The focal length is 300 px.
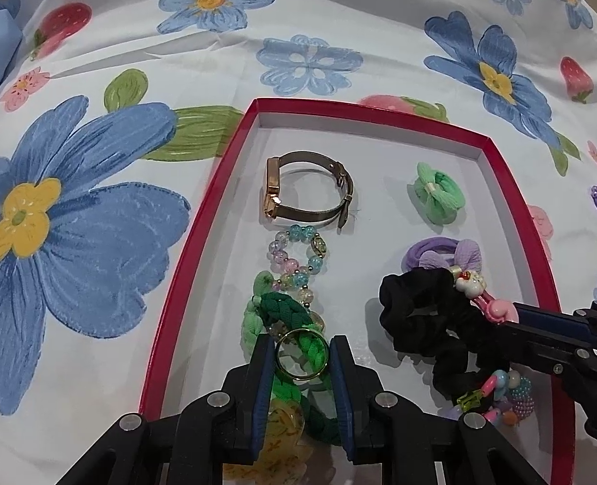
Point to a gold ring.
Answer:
[302, 355]

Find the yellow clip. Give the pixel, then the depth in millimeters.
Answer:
(277,471), 87 millimeters

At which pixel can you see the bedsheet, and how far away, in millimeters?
(76, 290), 131 millimeters

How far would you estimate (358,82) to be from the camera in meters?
0.274

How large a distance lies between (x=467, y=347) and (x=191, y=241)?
0.484ft

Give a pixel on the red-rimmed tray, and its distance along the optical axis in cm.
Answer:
(200, 261), 15.2 cm

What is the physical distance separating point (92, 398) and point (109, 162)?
0.528 ft

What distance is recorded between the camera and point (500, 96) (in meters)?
0.326

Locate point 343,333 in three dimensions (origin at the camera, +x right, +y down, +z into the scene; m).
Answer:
(0.022, 0.045, 0.142)

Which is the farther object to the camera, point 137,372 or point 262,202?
point 262,202

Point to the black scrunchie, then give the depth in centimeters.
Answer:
(425, 318), 12.8 centimeters

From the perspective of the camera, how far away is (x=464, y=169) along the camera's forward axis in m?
0.226

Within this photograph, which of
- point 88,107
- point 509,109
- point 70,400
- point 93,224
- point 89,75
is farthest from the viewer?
point 509,109

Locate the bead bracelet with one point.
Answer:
(298, 261)

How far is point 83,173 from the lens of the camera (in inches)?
6.85

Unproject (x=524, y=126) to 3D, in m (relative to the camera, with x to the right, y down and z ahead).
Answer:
(0.312, -0.172, 0.300)

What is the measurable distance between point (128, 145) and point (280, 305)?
0.565 ft

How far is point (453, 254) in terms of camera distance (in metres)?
0.159

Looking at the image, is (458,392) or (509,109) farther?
(509,109)

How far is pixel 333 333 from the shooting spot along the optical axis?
141mm

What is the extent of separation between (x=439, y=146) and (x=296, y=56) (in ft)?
0.588

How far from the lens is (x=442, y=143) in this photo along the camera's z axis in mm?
233

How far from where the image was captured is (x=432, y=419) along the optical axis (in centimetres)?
6.7
